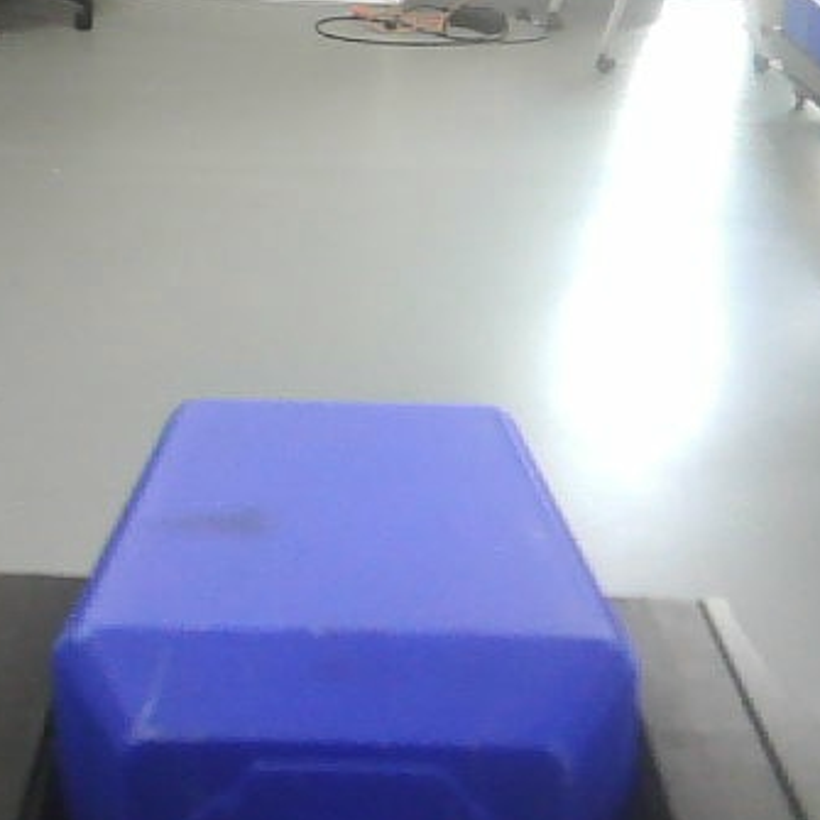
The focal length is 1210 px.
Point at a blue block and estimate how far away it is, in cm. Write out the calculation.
Pixel: (346, 671)
Endpoints: (57, 725), (637, 725)
Size in pixels = 637 - 57 = 580 px
Physical size: about 4.2 cm
Depth = focal length * physical size / size in pixels = 1210 * 4.2 / 580 = 8.8 cm
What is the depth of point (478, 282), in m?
2.41
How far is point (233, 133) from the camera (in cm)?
301.6
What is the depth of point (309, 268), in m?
2.42
